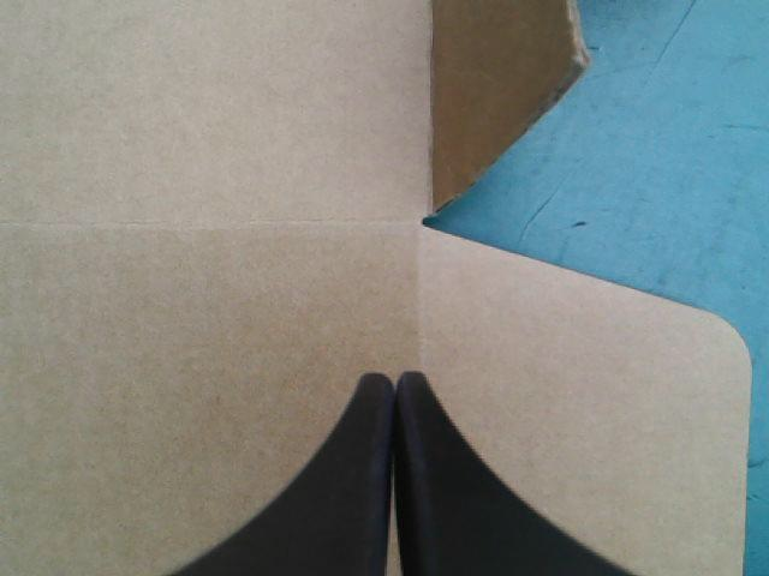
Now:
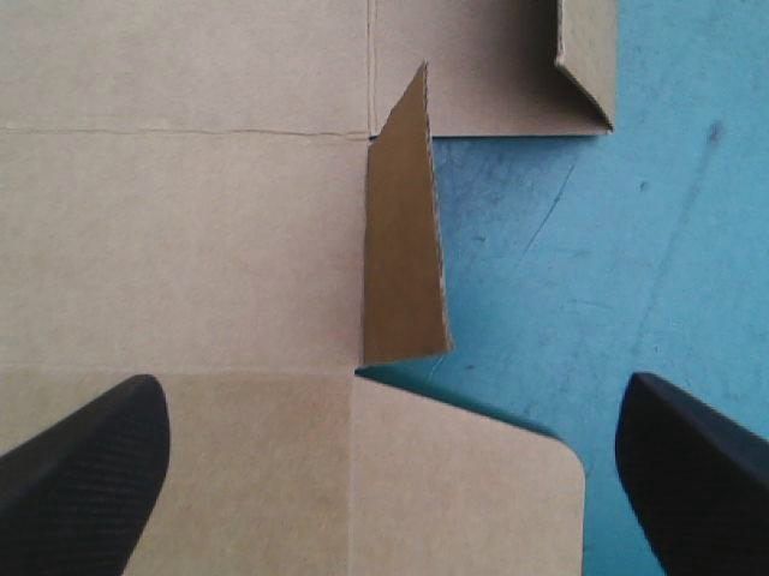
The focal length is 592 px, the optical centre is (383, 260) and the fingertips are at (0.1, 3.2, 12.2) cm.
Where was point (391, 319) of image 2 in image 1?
[475, 115]
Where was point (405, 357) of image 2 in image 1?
[496, 154]
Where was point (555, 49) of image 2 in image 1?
out of view
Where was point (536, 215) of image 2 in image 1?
[673, 10]
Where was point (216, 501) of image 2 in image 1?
[251, 392]
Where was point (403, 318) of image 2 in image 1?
[495, 93]
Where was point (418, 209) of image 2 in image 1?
out of view
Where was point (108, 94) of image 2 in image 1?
out of view
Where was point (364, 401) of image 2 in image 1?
[436, 259]
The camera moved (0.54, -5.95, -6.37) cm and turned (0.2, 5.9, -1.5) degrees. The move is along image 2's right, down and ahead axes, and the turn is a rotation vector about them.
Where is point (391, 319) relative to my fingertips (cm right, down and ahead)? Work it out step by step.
In image 1: (475, 115)
Lens distortion: small
With the camera's turn undone = (475, 115) rotated by (-0.2, -5.9, 1.5) degrees = (417, 120)
Parallax in y = 120 - 319 = -199 px
Pixels from centre = 120 - 260 = -140 px
Depth = (focal length · move down - pixels from centre · move ahead) / parallax = (592 · (-5.95) - (-140) · (-6.37)) / (-199) = (-3522.4 - 891.8) / (-199) = -4414.2 / (-199) = 22.2 cm
Right of the camera = (x - centre x) · depth / focal length = (391 - 383) · 22.2 / 592 = 0.3 cm
Down from the camera = (y - centre y) · depth / focal length = (319 - 260) · 22.2 / 592 = 2.2 cm
From the fingertips = (right, down, depth) - fingertips = (0.3, 2.2, 22.2) - (0.1, 3.2, 12.2) = (0.2, -1.0, 10.0) cm
Would closing now pinch that exact spot? no
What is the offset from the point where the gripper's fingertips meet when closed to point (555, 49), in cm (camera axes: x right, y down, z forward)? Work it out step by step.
In image 1: out of view, so can't triangulate
Depth by eye ≈ 25.9 cm
Right of the camera = (x - centre x) · depth / focal length = (555 - 383) · 25.9 / 592 = 7.5 cm
Down from the camera = (y - centre y) · depth / focal length = (49 - 260) · 25.9 / 592 = -9.2 cm
From the fingertips = (right, down, depth) - fingertips = (7.5, -9.2, 25.9) - (0.1, 3.2, 12.2) = (7.4, -12.4, 13.7) cm
Would closing now pinch that exact spot? no
